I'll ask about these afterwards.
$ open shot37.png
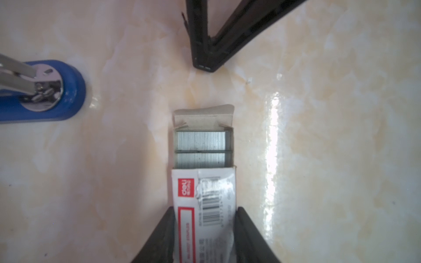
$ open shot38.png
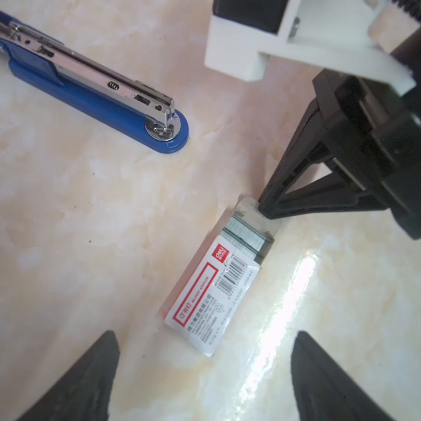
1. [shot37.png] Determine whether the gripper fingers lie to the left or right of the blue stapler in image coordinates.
Right
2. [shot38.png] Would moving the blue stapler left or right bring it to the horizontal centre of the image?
Right
